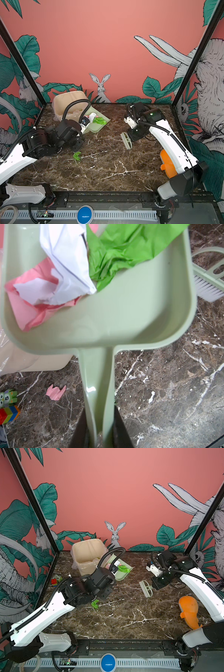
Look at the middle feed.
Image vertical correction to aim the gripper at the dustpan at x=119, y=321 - Up
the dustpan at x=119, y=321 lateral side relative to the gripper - Right
